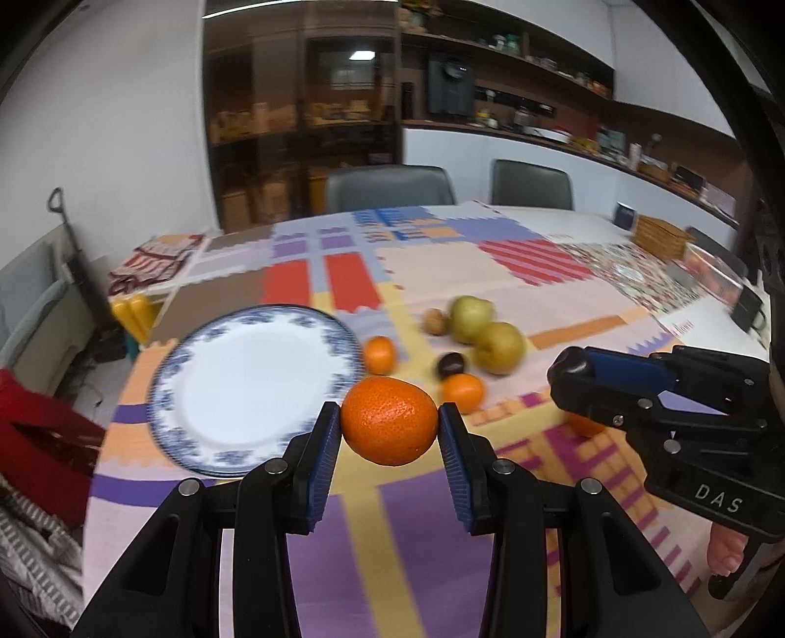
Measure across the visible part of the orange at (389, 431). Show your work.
Physical span ≈ 3.4 cm
Edges: (389, 377), (389, 465)
Span in pixels = 465 − 377 = 88 px
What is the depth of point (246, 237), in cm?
58.7
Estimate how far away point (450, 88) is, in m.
1.193
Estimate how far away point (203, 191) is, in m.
1.239
